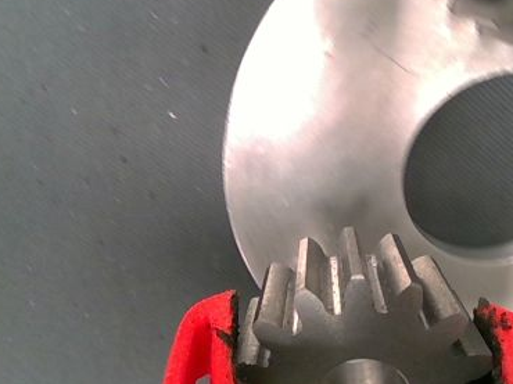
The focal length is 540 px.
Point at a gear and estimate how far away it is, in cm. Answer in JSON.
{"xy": [361, 355], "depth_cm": 8.0}
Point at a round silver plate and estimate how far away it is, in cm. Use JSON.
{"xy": [361, 50], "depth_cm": 12.4}
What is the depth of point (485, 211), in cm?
14.6
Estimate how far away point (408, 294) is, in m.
0.078
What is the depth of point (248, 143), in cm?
13.2
